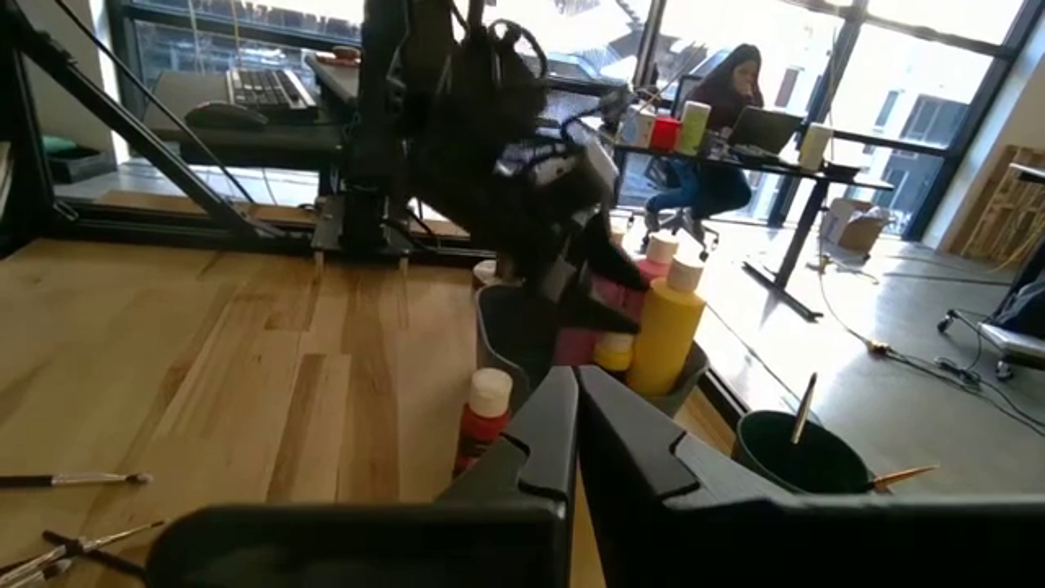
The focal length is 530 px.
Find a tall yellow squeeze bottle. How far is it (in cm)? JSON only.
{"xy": [673, 309], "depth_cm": 43.7}
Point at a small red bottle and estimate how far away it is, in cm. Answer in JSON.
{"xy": [484, 417], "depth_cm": 35.4}
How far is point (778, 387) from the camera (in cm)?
223.3
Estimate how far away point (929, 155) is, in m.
4.38
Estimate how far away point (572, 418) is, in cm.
7.9
